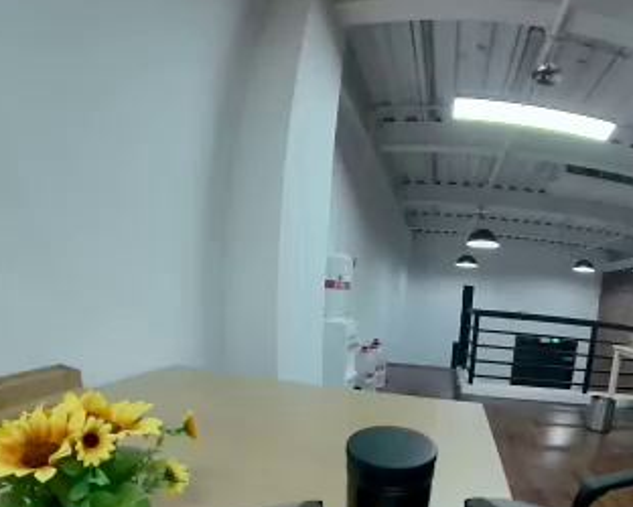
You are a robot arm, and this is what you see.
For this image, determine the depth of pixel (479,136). 117.1in
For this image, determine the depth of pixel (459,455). 15.5in
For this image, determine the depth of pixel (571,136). 102.0in
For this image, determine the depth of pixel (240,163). 55.2in
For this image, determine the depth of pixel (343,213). 109.3in
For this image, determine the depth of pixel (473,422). 20.8in
